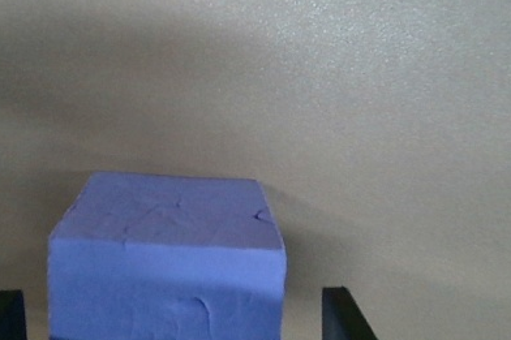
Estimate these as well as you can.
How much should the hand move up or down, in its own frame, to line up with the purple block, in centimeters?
2.8 cm up
